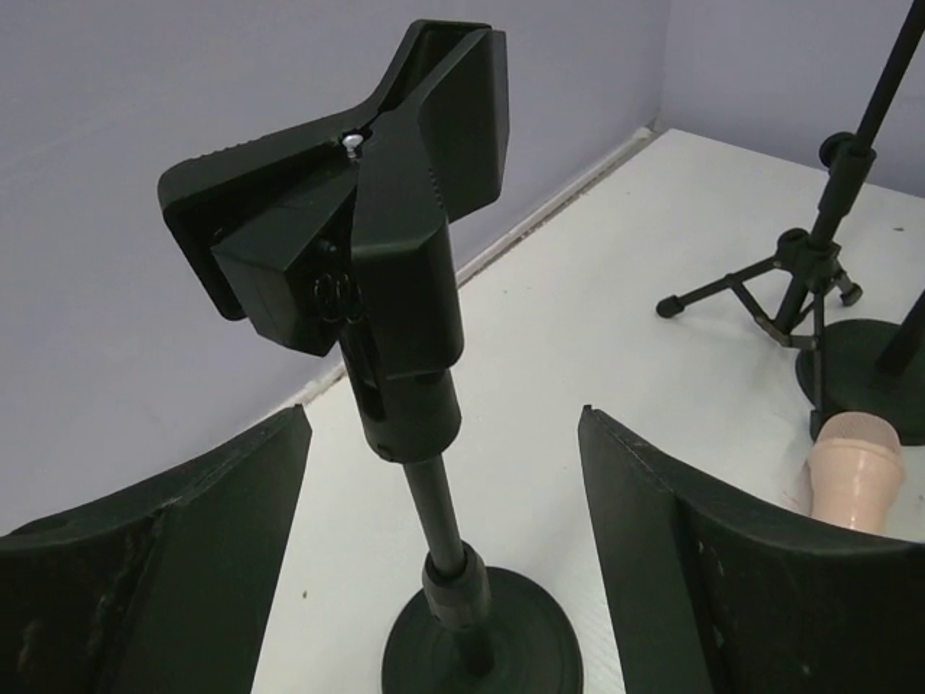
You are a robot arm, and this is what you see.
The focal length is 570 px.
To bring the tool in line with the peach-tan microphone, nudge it right.
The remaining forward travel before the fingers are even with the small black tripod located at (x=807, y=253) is 210 mm.
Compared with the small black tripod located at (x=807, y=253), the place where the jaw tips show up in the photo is lower.
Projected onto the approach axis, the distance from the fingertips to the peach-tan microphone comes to 82 mm.
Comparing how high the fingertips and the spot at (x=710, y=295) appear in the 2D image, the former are lower.
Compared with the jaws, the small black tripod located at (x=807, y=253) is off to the right.
